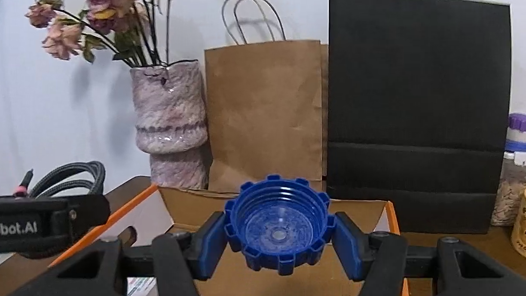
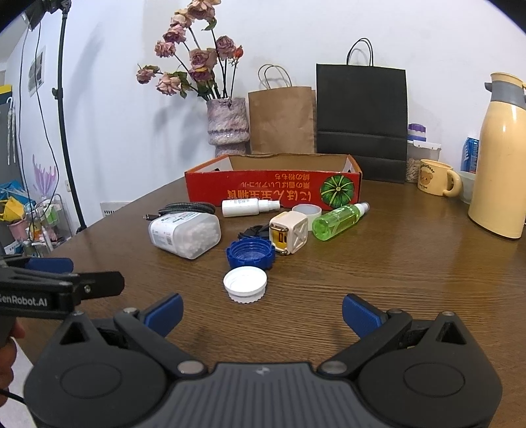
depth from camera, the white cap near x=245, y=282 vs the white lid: closer
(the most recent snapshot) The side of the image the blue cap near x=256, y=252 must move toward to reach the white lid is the right.
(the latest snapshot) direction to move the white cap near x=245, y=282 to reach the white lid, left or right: right
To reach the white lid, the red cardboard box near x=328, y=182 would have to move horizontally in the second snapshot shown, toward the right.
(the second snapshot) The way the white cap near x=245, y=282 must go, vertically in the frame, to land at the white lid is up.
